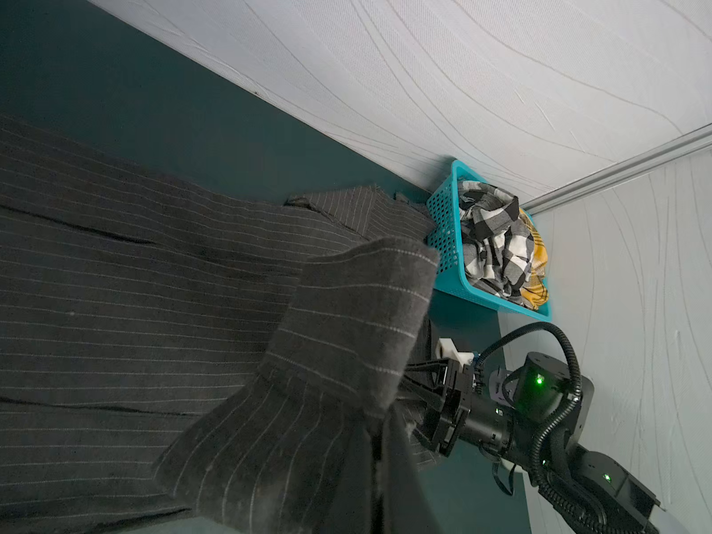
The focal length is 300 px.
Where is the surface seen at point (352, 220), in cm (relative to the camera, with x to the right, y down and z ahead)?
(-0.5, -7.5, 51.6)

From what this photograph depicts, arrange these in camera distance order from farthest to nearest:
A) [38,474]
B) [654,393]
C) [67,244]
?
[654,393] → [67,244] → [38,474]

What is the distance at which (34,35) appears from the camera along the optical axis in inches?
12.69

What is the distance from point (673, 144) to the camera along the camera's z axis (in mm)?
513

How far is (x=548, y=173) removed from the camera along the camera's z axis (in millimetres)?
627

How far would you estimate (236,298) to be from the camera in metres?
0.37

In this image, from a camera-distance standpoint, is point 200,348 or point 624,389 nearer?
point 200,348

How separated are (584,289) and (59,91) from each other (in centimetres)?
88.1

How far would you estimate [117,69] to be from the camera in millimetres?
360

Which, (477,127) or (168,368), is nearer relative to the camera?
(168,368)

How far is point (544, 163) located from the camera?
0.59 meters

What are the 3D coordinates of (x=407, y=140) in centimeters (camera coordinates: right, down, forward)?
(9.9, -22.3, 55.5)

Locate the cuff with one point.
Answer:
[356, 324]

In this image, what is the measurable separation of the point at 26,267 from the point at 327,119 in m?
0.41

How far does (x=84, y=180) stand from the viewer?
31.6 centimetres

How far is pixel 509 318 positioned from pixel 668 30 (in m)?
0.53

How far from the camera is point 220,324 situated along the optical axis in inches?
13.85

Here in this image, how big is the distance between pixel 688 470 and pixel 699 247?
0.34m
